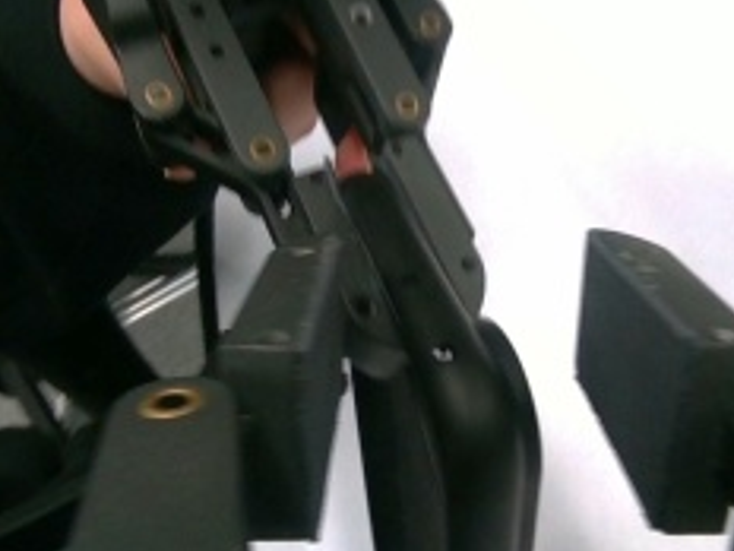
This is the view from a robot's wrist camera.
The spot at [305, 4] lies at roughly 6.6 in from the camera.
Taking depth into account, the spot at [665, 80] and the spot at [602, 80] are 1.2 in apart.
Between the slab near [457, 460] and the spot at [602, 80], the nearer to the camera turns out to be the slab near [457, 460].
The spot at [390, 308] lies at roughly 5.1 in from the camera.
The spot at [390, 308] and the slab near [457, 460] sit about 1.2 in from each other.
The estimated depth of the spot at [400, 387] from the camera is 5.1 in.
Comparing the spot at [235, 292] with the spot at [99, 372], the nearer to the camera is the spot at [235, 292].
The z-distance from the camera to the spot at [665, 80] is 12.4 in.
